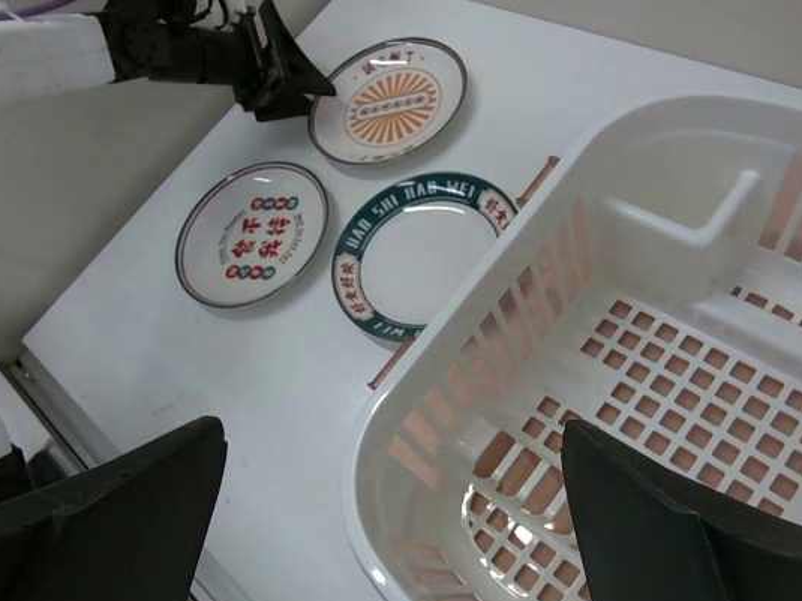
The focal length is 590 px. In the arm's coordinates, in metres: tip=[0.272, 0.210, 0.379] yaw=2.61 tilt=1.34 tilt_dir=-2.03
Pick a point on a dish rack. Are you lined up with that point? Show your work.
Dish rack: at (678, 299)
Where the gripper would land if it went straight down: (543, 575)
Error right in the picture ≈ 0.130 m
Error up in the picture ≈ 0.207 m
Picture right, in the arm's axes = (cos(yaw), sin(yaw)) = (cos(2.61), sin(2.61)) = (-0.862, 0.507)
Picture up, in the arm's axes = (-sin(yaw), cos(yaw)) = (-0.507, -0.862)
Move = error right * picture right + error up * picture up = 0.130 * (-0.862, 0.507) + 0.207 * (-0.507, -0.862) = (-0.217, -0.113) m
Target = tip + move = (0.272, 0.210) + (-0.217, -0.113) = (0.055, 0.097) m
Distance to move = sqrt((-0.217)^2 + (-0.113)^2) = 0.245 m
Lined up (within 0.02 m)? 0.245 >= 0.02, so no
